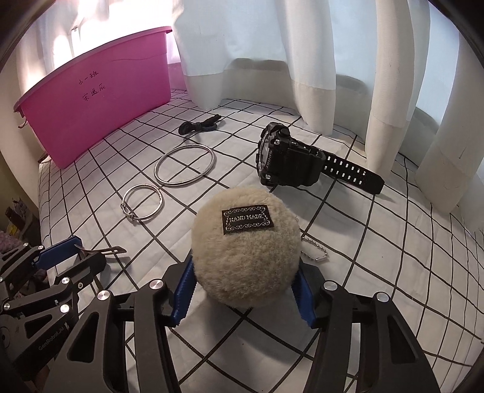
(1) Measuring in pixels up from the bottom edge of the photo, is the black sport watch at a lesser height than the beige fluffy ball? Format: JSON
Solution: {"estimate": "no"}
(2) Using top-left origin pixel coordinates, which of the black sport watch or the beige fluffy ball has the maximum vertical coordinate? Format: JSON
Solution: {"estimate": "the beige fluffy ball"}
